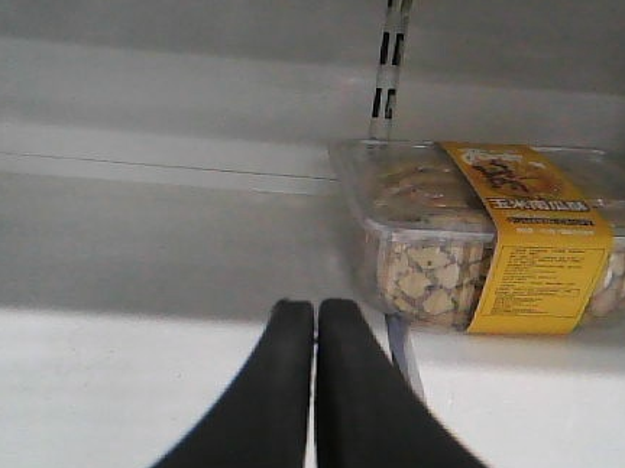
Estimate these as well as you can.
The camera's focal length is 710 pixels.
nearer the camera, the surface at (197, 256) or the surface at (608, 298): surface at (608, 298)
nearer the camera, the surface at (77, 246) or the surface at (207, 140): surface at (77, 246)
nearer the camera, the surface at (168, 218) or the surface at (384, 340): surface at (384, 340)
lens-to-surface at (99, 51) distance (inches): 23.4
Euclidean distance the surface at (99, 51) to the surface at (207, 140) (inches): 4.6
